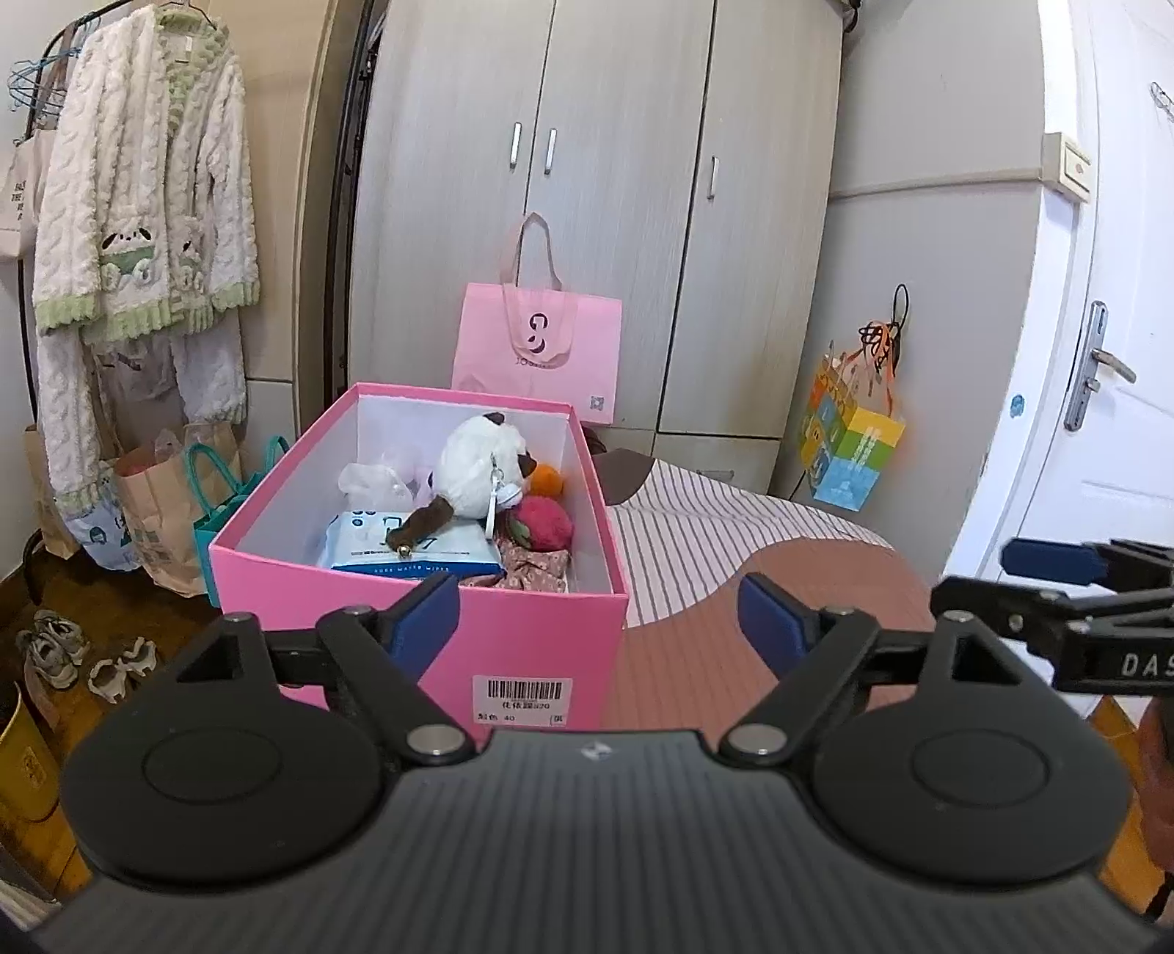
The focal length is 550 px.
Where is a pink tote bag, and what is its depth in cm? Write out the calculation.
Position in the image: (527, 343)
Endpoints: (464, 301), (620, 326)
Size in pixels = sqrt((620 - 464)^2 + (326 - 301)^2) = 158 px
Physical size: about 30.9 cm
Depth = focal length * physical size / size in pixels = 550 * 30.9 / 158 = 107.6 cm
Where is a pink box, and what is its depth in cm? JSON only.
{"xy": [511, 634], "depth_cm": 23.8}
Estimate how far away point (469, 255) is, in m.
1.046
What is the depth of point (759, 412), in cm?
131.0
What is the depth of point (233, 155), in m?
0.828
